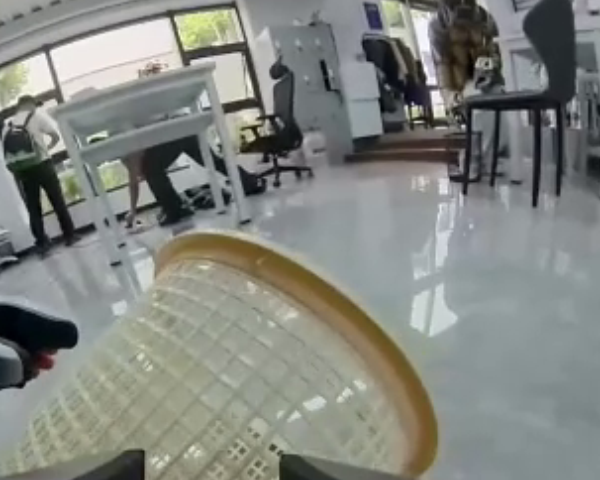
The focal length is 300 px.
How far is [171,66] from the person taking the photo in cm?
372.4

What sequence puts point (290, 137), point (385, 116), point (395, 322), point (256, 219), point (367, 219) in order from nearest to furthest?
point (395, 322) < point (367, 219) < point (256, 219) < point (290, 137) < point (385, 116)

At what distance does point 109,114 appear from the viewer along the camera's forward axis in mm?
1275

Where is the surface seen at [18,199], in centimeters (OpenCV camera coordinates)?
(-343.4, -73.1, 277.1)

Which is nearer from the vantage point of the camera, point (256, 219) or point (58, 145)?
point (256, 219)

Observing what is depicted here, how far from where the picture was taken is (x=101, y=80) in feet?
10.84

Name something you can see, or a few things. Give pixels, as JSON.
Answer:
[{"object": "basket", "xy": [258, 334]}]

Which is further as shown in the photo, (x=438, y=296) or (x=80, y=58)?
(x=80, y=58)

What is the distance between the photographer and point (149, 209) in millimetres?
3615

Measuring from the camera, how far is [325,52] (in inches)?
156.17

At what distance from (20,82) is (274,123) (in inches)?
133.91

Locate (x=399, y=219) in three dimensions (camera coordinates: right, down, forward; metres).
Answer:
(0.384, -0.086, 1.213)

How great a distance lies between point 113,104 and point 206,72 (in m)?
0.45

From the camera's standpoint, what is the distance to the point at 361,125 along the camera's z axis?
4.35 meters

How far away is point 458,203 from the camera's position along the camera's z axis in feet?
4.40

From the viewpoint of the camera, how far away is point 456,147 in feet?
9.83

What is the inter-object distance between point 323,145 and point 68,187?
3403 mm

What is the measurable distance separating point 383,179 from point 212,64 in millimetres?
1438
